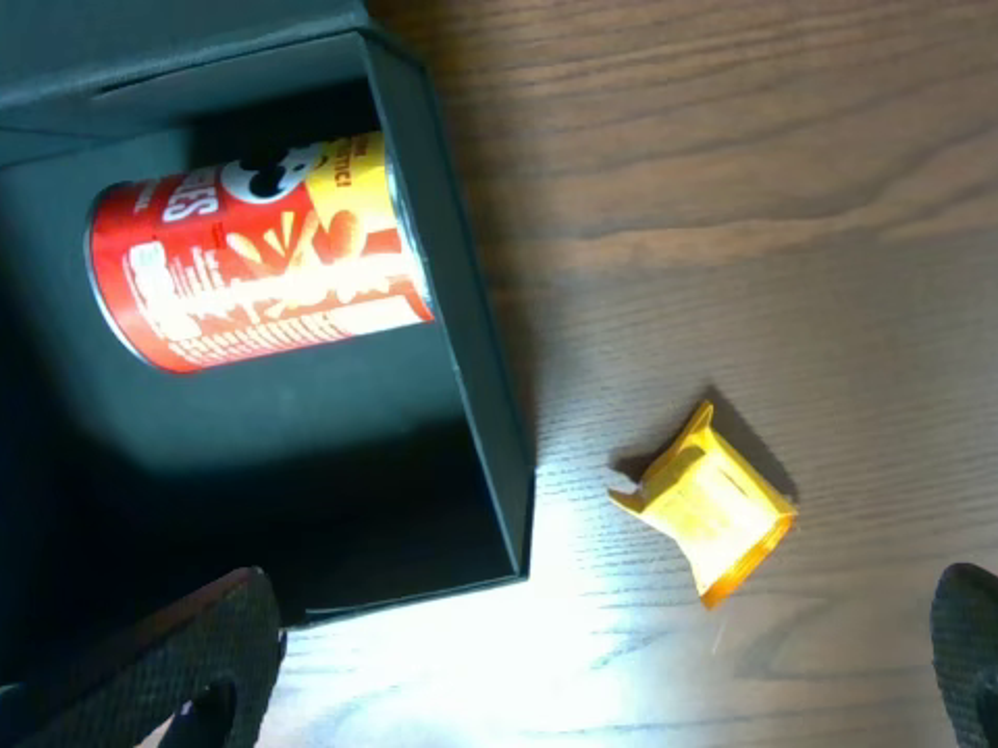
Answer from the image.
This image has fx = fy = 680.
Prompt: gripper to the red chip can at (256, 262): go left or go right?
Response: Left

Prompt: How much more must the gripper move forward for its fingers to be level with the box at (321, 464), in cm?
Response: 18.4 centimeters

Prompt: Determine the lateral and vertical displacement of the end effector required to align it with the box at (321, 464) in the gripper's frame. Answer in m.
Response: 0.124 meters to the left / 0.093 meters down

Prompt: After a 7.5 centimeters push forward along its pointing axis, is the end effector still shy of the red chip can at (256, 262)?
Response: Yes

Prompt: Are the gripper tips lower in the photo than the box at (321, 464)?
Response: Yes

